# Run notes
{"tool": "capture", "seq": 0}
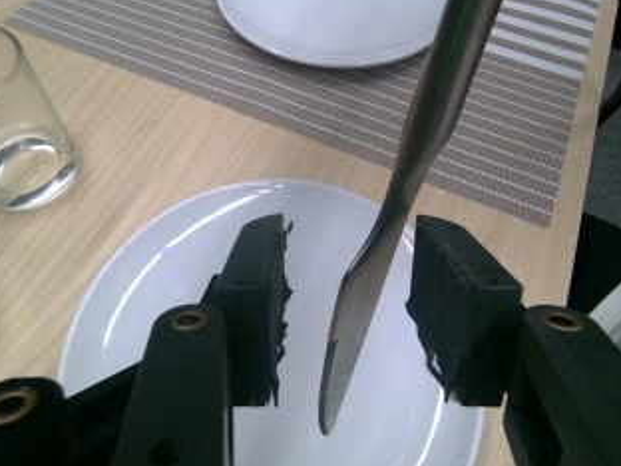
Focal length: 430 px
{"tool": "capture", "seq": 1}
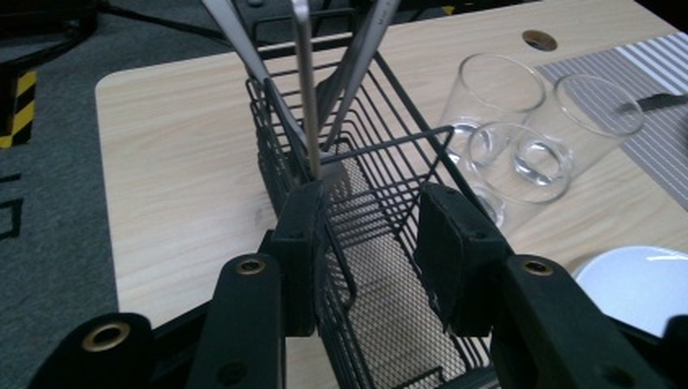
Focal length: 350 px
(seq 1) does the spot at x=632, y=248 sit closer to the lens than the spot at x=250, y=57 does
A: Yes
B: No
B
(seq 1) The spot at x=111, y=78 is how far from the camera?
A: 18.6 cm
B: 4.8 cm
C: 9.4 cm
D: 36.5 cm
D
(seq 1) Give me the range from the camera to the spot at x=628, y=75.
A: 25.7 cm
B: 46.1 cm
B
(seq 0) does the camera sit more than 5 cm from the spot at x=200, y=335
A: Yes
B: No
A
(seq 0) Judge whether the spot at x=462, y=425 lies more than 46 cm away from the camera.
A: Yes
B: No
B
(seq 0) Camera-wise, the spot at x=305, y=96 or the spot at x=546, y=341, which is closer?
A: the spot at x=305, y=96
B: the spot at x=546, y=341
B
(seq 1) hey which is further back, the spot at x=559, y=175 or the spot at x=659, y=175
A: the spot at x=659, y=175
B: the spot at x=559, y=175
A
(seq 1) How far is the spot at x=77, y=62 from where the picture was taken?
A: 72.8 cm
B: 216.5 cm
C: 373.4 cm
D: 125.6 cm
D
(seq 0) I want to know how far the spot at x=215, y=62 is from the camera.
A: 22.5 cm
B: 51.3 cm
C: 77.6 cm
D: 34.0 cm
D
